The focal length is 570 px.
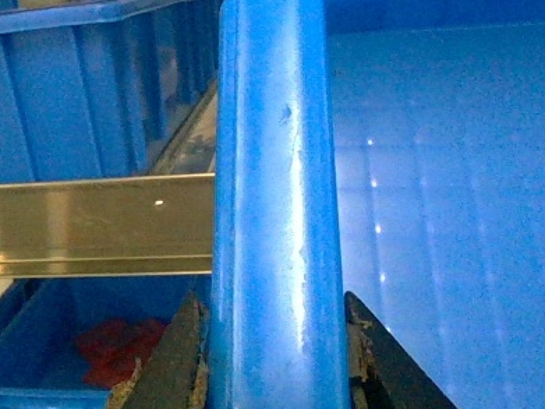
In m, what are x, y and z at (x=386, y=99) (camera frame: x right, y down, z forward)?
(0.055, -0.051, 0.277)

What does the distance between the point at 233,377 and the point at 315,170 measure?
3.4cm

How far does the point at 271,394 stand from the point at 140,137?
17.50 inches

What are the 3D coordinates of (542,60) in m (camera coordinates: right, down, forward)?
(0.131, -0.070, 0.284)

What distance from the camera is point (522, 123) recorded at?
27.1cm

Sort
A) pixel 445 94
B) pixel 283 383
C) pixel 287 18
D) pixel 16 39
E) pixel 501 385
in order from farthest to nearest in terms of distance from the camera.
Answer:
pixel 16 39 → pixel 445 94 → pixel 501 385 → pixel 287 18 → pixel 283 383

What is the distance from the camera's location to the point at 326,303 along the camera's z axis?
8.0 centimetres

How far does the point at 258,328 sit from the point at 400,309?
0.166 meters

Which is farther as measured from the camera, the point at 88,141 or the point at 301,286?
the point at 88,141

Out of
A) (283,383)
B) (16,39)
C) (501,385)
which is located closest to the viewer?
(283,383)

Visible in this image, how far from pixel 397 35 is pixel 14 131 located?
0.360 m

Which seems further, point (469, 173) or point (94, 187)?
point (94, 187)

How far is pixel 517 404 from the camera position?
0.219 m

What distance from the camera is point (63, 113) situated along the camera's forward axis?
18.84 inches

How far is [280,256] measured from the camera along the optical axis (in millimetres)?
84

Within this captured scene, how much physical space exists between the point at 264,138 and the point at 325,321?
0.102ft

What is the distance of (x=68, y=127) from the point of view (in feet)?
1.595

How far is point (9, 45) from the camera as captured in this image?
1.542 feet

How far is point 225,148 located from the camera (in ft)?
0.317

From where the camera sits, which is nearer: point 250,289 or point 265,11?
point 250,289

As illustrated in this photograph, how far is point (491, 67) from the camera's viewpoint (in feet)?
0.927

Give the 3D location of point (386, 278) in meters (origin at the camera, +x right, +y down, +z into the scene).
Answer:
(0.047, 0.031, 0.241)

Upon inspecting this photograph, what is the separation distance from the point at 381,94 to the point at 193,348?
0.220 meters
